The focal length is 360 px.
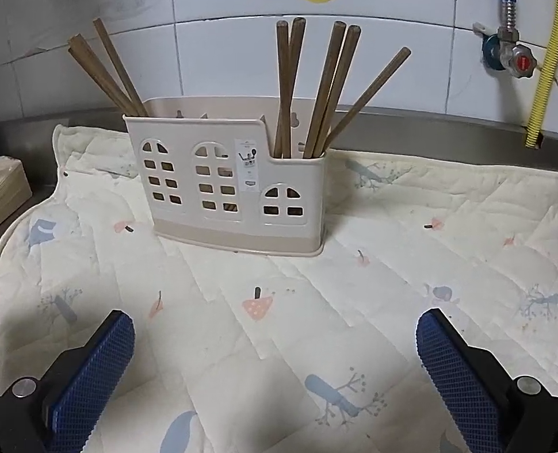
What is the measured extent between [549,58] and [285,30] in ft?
1.13

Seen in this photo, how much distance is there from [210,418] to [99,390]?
0.526 feet

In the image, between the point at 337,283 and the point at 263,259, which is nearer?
the point at 337,283

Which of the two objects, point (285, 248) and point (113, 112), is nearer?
point (285, 248)

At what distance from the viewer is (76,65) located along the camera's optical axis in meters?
0.42

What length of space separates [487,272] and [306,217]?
0.20 meters

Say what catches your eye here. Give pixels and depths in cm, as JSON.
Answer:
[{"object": "quilted mat", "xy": [274, 341], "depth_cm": 27.1}, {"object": "steel counter", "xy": [476, 137], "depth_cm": 36.3}]

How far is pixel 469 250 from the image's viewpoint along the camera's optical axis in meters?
0.35

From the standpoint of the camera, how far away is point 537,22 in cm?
27.9

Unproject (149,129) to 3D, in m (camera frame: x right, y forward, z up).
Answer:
(-0.120, 0.303, 0.090)

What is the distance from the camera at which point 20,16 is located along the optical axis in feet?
1.22

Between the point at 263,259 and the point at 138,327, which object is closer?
the point at 138,327

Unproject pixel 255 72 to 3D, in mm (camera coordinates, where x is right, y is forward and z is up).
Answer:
(-28, 394, 183)

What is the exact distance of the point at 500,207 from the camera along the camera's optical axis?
374 millimetres

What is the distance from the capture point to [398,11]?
1.053 feet

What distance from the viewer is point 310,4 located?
13.18 inches

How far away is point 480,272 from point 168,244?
33.4cm

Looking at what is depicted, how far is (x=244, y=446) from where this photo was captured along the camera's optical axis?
0.655ft
